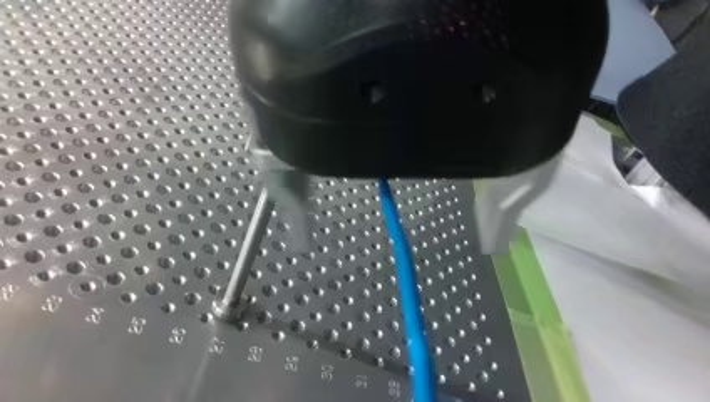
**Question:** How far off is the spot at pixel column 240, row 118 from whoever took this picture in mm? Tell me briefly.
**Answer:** Estimated at 430 mm.

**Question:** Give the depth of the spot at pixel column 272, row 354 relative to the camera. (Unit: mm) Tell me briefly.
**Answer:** Somewhere near 271 mm.

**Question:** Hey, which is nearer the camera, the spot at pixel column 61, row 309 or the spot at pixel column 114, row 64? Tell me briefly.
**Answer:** The spot at pixel column 61, row 309, I think.

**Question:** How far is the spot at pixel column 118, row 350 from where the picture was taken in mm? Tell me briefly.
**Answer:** Roughly 240 mm.

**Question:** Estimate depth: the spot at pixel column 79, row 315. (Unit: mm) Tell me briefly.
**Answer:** It's about 245 mm away.

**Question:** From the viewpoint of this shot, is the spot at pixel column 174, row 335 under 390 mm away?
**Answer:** yes

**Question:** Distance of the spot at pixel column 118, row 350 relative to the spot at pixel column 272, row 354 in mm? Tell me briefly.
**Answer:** Close to 74 mm.

